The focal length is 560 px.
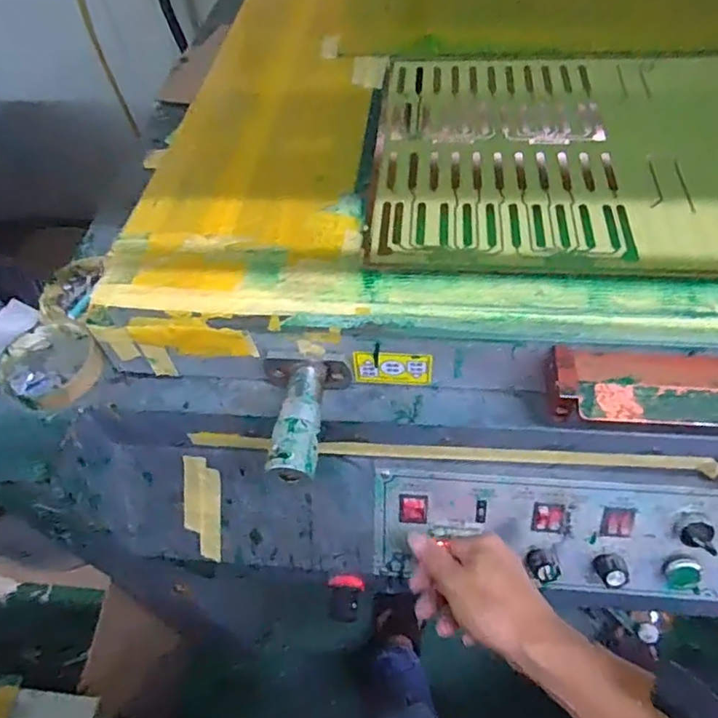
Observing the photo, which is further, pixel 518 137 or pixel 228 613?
pixel 228 613

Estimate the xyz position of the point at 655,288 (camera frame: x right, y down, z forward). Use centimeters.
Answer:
(21.8, -5.2, 40.9)

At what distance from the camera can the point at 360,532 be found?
52.0cm

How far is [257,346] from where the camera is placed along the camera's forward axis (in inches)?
16.92

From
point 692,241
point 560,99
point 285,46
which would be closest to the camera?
point 692,241

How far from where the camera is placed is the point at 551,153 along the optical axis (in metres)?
0.509

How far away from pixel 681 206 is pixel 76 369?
521 millimetres

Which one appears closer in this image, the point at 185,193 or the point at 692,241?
the point at 692,241

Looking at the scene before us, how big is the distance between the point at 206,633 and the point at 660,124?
975mm

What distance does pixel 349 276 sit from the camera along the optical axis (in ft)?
1.425

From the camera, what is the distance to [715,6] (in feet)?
2.896

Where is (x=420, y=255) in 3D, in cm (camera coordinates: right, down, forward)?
(4.9, -8.2, 44.5)

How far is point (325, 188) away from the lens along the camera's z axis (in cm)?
50.3

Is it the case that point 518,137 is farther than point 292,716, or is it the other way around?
point 292,716

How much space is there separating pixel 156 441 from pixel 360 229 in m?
0.259

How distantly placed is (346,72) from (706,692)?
625 millimetres

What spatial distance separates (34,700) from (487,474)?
1.747ft

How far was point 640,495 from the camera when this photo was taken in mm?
474

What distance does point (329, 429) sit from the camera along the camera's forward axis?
47.0 centimetres

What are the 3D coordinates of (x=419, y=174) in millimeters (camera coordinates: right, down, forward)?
(55, -165, 505)

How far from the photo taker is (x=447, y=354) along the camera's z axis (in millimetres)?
416

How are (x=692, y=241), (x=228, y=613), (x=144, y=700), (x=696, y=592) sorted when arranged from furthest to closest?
(x=228, y=613), (x=144, y=700), (x=696, y=592), (x=692, y=241)

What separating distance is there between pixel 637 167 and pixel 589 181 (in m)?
0.047
